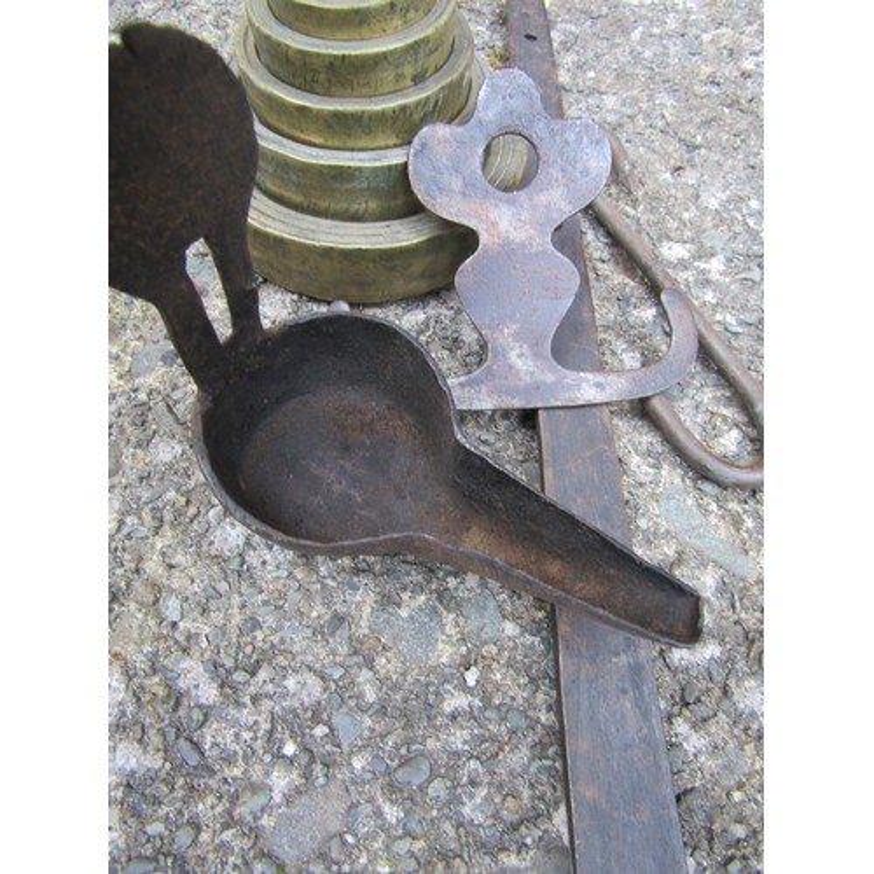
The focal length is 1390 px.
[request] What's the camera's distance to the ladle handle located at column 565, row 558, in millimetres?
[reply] 371
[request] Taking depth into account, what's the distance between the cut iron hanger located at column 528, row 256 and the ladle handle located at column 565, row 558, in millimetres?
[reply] 104
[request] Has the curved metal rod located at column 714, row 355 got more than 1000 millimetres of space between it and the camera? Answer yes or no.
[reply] no
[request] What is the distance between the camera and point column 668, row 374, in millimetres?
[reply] 420
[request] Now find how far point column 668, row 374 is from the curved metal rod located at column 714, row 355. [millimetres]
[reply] 21
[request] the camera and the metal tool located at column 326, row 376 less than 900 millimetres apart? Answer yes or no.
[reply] yes
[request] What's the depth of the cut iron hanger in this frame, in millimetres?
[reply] 426
